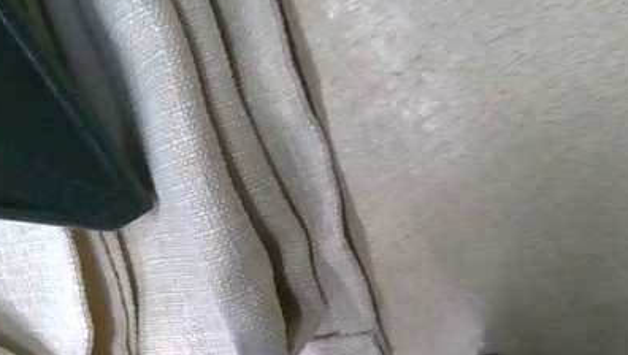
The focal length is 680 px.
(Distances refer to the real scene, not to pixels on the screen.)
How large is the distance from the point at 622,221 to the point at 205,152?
84 millimetres

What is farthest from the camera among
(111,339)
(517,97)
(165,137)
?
(111,339)

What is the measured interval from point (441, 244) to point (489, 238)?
0.035 ft

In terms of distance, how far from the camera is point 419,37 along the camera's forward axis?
0.14 meters

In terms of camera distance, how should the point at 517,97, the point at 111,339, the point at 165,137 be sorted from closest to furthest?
1. the point at 517,97
2. the point at 165,137
3. the point at 111,339

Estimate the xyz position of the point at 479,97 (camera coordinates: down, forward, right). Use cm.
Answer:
(-1.5, 13.1, 3.2)

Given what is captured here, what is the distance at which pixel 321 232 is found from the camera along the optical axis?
156mm

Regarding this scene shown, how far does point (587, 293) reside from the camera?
5.10 inches

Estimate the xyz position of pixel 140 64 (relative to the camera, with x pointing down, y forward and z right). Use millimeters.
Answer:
(-23, 152, -36)

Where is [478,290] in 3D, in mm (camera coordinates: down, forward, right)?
(24, 141, 35)

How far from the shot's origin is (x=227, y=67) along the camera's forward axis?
14.8cm

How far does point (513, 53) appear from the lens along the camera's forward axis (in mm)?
126

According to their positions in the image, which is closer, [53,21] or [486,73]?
[486,73]

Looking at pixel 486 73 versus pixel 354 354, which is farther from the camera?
pixel 354 354

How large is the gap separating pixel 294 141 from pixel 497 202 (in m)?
0.05

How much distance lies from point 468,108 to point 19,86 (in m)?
0.09

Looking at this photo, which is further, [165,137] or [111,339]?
[111,339]

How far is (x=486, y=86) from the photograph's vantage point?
13.0 cm

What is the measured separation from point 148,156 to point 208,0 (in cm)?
3.6

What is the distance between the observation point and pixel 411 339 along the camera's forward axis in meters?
0.15

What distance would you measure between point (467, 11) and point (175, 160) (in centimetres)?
6.8

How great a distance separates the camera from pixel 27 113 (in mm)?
141

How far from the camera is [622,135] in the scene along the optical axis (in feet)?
0.39
